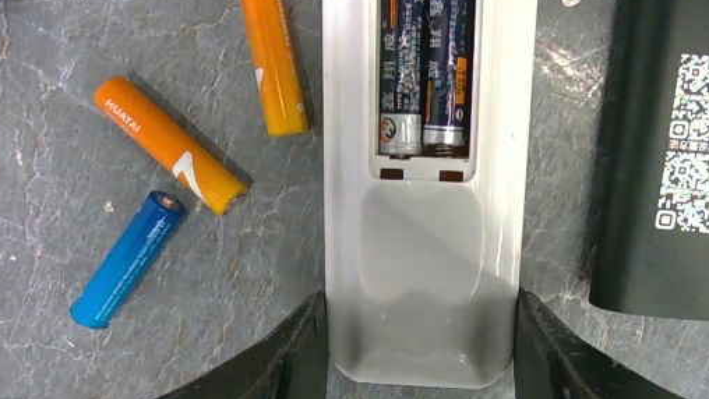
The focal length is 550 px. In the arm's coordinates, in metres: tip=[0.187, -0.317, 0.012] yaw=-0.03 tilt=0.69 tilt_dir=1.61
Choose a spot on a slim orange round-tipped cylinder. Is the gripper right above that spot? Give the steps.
Slim orange round-tipped cylinder: pixel (279, 89)
Going straight down, the gripper lands at: (424, 309)
Gap right in the picture ≈ -0.035 m
Gap up in the picture ≈ 0.058 m
Picture right, in the arm's axes = (cos(yaw), sin(yaw)) = (cos(-0.03), sin(-0.03)) = (1.000, -0.030)
Picture up, in the arm's axes = (-sin(yaw), cos(yaw)) = (0.030, 1.000)
Move = gap right * picture right + gap up * picture up = -0.035 * (1.000, -0.030) + 0.058 * (0.030, 1.000) = (-0.033, 0.059) m
New position = tip + move = (0.187, -0.317) + (-0.033, 0.059) = (0.154, -0.258) m
Distance to move = sqrt((-0.033)^2 + 0.059^2) = 0.068 m
Lined up (within 0.02 m)? 0.068 >= 0.02, so no
